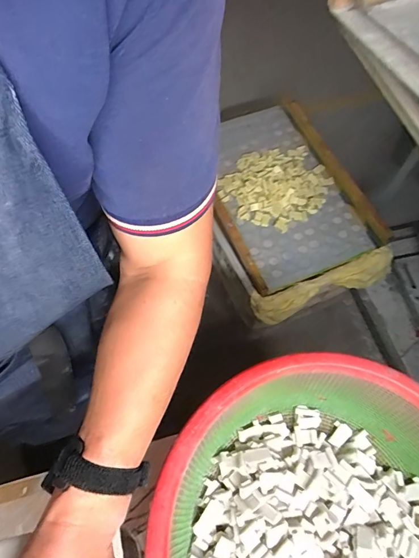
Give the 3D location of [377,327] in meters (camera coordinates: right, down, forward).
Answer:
(0.558, 0.161, 1.288)

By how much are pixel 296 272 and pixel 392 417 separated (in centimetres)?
53.7

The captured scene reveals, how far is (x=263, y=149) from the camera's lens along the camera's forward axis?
1.30m

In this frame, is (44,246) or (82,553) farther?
(82,553)

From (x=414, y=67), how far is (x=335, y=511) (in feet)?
2.25

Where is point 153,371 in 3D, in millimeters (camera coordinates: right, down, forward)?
(-45, 73, 307)

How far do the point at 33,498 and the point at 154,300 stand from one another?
0.46 metres

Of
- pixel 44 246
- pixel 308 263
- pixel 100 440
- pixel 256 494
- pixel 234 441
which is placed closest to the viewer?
pixel 44 246

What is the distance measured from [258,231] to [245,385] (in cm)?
69.3

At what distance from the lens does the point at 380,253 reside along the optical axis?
42.83 inches

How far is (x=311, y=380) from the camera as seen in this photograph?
572 mm

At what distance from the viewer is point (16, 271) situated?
8.61 inches

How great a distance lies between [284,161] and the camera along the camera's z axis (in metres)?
1.25

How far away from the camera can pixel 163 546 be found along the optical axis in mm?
424

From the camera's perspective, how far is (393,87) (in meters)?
0.66

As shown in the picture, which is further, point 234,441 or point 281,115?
point 281,115

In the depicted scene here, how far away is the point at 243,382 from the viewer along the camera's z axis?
0.51 metres

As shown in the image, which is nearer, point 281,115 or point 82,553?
point 82,553

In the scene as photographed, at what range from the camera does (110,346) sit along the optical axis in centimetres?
32.0

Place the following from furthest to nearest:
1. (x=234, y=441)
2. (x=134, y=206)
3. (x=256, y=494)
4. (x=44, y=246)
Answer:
(x=234, y=441), (x=256, y=494), (x=134, y=206), (x=44, y=246)

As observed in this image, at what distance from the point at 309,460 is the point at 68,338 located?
1.313ft

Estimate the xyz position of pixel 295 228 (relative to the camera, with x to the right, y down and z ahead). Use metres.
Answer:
(0.252, -0.149, 1.138)

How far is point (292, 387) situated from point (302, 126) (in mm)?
1032
